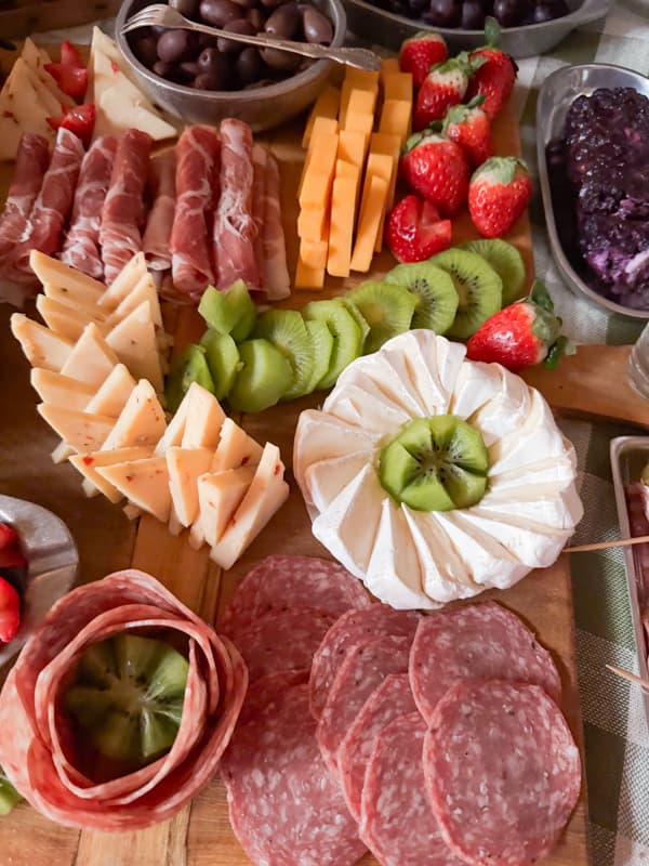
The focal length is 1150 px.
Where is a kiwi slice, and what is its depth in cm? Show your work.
Position in the image: (129, 697)
Edge pixels: (127, 762), (132, 634)
Size in the image = √((132 − 127)² + (762 − 634)²) = 128 px
True size ≈ 5.3 cm
Depth = focal length × true size ÷ size in the image = 1150 × 5.3 ÷ 128 = 47.6 cm
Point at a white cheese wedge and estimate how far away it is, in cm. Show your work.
Position in the image: (253, 508)
Edge pixels: (222, 567), (278, 448)
Size in the image = √((278 − 222)² + (567 − 448)²) = 132 px
True size ≈ 5.9 cm
Depth = focal length × true size ÷ size in the image = 1150 × 5.9 ÷ 132 = 51.4 cm
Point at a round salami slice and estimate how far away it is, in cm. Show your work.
Position in the image: (476, 653)
Edge pixels: (410, 656), (546, 650)
Size in the image = √((546 − 410)² + (656 − 650)²) = 136 px
True size ≈ 6.1 cm
Depth = focal length × true size ÷ size in the image = 1150 × 6.1 ÷ 136 = 51.6 cm
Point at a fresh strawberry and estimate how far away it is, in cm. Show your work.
Position in the image: (520, 333)
Edge pixels: (466, 356), (559, 318)
Size in the image = √((559 − 466)² + (356 − 318)²) = 100 px
True size ≈ 4.8 cm
Depth = focal length × true size ÷ size in the image = 1150 × 4.8 ÷ 100 = 55.2 cm
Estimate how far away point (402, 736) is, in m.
0.478
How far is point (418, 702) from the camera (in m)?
0.484
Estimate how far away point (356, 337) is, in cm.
55.6
